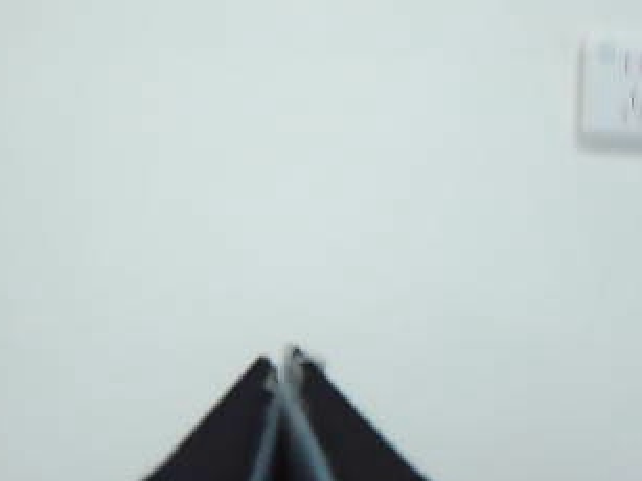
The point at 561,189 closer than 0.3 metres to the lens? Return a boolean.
false
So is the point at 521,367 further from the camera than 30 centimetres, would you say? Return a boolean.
true
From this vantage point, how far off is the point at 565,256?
78.6 centimetres
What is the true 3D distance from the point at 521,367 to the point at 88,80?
42.2 centimetres
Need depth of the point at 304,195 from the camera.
76.6 centimetres
